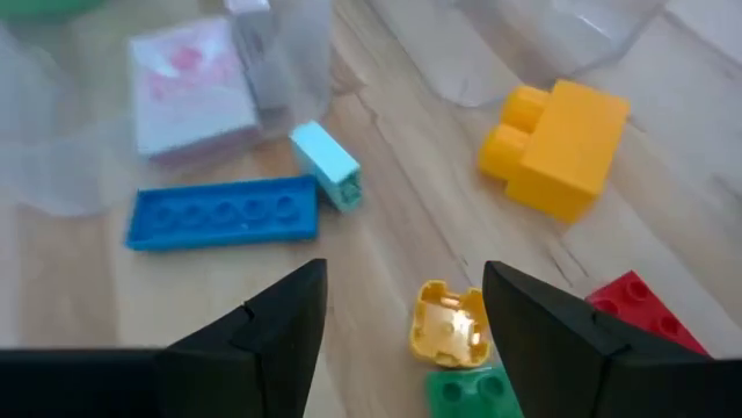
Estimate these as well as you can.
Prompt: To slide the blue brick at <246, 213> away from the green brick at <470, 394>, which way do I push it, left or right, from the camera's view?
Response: Left.

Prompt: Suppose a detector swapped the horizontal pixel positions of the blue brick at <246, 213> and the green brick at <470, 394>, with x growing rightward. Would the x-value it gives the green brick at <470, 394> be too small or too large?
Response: Too small.

